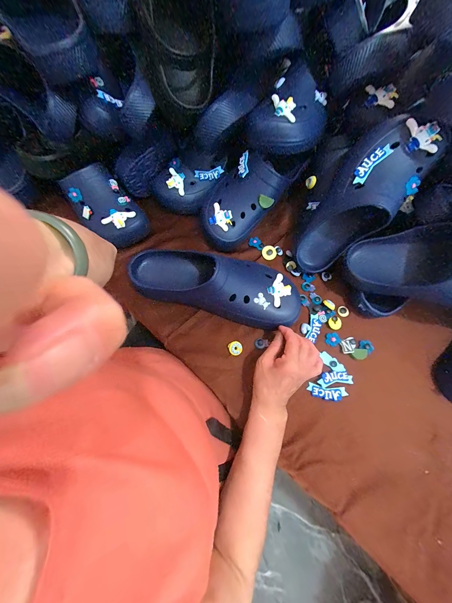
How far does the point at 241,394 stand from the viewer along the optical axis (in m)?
0.388

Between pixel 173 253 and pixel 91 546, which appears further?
pixel 173 253

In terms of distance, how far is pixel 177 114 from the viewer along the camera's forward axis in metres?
0.405

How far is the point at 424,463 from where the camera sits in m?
0.361

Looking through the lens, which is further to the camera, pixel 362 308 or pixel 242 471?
pixel 362 308

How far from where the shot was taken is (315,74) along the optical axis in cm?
39.6

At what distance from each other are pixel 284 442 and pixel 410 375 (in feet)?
0.853

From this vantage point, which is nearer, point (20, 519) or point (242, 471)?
point (20, 519)

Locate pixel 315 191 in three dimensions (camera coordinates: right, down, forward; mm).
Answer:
(182, -223, 476)

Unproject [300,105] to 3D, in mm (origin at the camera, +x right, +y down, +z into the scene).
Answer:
(129, -337, 404)

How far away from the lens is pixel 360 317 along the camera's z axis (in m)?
0.455

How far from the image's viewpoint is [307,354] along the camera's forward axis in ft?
1.178

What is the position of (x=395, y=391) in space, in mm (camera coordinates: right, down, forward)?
(296, 156, 409)

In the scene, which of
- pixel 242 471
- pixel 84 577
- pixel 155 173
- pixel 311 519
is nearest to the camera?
pixel 84 577

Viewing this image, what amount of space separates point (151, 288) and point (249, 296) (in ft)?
0.556

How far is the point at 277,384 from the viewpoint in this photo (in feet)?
1.085

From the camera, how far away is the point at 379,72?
1.216ft

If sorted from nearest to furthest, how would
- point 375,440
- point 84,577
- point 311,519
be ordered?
point 84,577 → point 375,440 → point 311,519

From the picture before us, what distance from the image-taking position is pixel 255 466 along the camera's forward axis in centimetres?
32.2

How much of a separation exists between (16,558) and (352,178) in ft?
1.736

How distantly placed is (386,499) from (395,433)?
0.094 metres

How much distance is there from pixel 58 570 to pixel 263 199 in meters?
0.487

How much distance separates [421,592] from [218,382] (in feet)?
1.203
